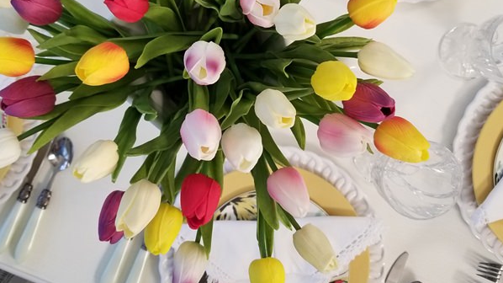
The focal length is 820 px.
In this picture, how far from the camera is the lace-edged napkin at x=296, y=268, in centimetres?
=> roughly 109.9 cm
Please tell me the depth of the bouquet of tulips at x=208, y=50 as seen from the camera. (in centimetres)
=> roughly 74.8 cm
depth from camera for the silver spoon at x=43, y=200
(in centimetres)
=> roughly 111.4 cm
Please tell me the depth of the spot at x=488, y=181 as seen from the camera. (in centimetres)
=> roughly 109.9 cm
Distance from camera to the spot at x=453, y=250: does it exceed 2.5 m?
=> no
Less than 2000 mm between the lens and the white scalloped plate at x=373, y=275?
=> yes
